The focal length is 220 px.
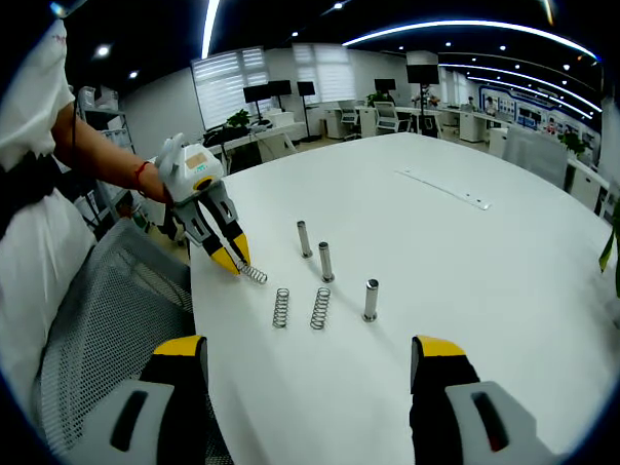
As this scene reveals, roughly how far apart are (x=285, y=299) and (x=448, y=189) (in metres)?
0.460

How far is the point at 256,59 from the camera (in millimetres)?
3470

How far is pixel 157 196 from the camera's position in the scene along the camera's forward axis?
0.255 m

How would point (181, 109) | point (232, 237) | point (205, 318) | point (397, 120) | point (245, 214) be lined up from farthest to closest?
point (181, 109), point (397, 120), point (245, 214), point (232, 237), point (205, 318)

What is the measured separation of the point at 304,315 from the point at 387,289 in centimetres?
10.9

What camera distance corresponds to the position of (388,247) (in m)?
0.319

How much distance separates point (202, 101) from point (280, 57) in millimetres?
1958

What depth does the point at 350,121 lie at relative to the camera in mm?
3940

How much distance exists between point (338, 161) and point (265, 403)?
713 millimetres

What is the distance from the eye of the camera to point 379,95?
3386 mm

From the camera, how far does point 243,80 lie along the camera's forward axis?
3.632 metres

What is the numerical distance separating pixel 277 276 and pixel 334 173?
0.413 metres

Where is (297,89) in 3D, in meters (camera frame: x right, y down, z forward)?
(-0.292, -3.263, 4.166)

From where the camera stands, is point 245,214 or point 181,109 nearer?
point 245,214

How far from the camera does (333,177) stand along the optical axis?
0.602 m

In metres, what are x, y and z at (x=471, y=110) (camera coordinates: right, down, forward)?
(4.282, -3.298, 3.851)

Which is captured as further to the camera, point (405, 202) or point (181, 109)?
point (181, 109)

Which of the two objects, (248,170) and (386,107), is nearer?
(248,170)

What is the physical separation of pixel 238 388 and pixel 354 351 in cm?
12.8

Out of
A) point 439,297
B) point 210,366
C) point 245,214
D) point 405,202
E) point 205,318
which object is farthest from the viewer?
point 245,214

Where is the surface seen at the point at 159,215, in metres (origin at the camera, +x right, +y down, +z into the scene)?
(-1.284, -0.159, 1.525)

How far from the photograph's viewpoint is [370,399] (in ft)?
0.488

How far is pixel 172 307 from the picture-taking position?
0.280 m
